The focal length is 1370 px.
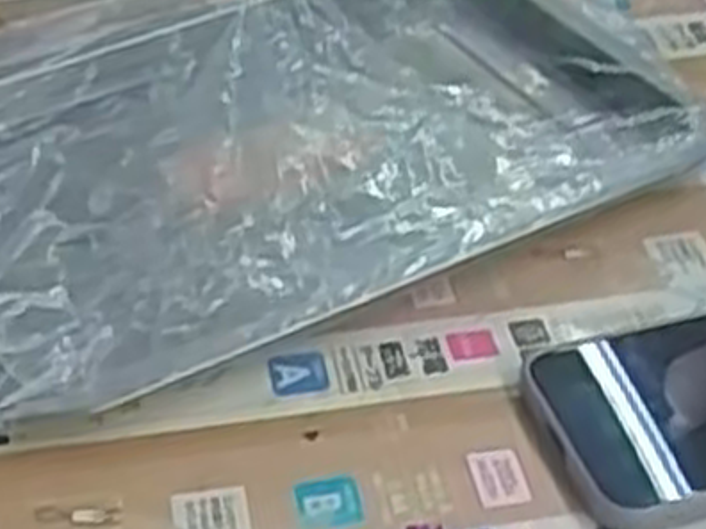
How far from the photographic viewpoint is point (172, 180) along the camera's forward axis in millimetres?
545

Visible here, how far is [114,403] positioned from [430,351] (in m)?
0.115

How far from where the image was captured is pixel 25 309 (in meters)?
0.478

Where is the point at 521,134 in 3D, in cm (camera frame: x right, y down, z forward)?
(7.0, -5.4, 56.9)

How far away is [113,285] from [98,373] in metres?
0.059

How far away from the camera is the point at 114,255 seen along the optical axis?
51.1 centimetres

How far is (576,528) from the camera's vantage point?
1.393 feet

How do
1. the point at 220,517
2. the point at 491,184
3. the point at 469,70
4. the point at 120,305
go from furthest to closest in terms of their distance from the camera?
the point at 469,70 > the point at 491,184 > the point at 120,305 > the point at 220,517

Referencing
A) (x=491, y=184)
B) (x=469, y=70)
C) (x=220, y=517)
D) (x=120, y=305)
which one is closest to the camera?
(x=220, y=517)

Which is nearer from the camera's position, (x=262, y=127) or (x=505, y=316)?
(x=505, y=316)

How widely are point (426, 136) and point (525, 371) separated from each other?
0.436ft

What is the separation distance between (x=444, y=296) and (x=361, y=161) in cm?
7.8

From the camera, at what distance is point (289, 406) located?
46.2 cm

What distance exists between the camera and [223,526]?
1.387 ft

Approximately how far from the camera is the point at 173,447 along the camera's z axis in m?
0.448

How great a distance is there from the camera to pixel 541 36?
2.023ft

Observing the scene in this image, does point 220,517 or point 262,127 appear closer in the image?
point 220,517

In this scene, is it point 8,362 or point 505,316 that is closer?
point 8,362

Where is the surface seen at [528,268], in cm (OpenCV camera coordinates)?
(6.6, 0.1, 52.2)

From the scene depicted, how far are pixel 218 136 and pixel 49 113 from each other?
0.089m

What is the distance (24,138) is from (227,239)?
0.420 feet

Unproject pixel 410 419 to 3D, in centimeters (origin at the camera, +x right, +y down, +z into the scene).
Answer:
(1.9, 5.2, 46.3)

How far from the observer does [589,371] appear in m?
0.460
